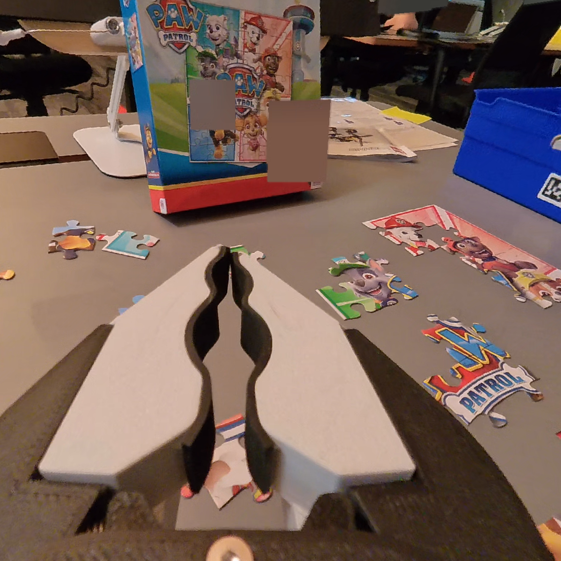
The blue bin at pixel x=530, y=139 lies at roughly 0.493 meters from the camera.
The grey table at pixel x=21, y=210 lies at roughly 0.336 meters from the camera.
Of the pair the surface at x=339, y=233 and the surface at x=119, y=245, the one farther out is the surface at x=339, y=233.
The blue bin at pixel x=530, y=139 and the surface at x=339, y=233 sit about 0.272 meters from each other.
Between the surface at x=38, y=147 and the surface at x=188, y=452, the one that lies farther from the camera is the surface at x=38, y=147.
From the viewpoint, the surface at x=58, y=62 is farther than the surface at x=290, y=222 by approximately 1.339 meters.
